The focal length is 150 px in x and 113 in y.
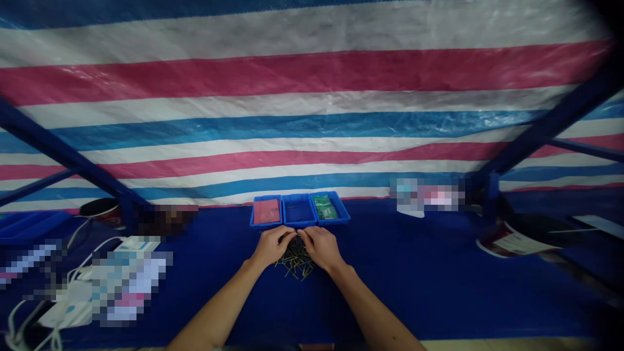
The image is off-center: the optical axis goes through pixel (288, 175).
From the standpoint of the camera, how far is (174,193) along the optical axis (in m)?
0.516

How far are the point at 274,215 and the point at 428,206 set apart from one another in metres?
0.453

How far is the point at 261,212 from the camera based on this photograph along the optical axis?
1.592 feet

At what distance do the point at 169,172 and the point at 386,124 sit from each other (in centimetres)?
62.7

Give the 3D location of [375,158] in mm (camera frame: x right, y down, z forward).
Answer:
(260, -66, 456)

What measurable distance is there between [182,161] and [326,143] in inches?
16.53

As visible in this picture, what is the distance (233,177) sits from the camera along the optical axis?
501 mm

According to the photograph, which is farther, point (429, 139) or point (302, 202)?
point (302, 202)

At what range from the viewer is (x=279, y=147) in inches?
17.48

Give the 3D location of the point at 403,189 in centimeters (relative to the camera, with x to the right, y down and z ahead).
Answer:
(35.0, 5.7, 46.6)

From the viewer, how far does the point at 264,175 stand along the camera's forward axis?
511mm

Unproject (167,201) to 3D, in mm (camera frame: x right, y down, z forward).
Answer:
(-433, 126, 541)

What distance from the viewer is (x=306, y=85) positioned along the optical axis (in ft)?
0.975

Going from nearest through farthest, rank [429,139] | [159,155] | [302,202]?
[429,139] → [159,155] → [302,202]

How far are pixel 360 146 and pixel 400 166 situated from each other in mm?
192

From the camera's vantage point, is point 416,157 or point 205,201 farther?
point 205,201

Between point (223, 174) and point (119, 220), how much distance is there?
1.498ft

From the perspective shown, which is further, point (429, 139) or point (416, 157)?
point (416, 157)

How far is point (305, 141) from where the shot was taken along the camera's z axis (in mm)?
416

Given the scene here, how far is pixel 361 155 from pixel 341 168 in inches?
3.49

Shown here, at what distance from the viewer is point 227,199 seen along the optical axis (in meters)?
0.555

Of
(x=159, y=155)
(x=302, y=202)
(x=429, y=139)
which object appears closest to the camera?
(x=429, y=139)

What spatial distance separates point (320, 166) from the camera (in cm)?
50.1
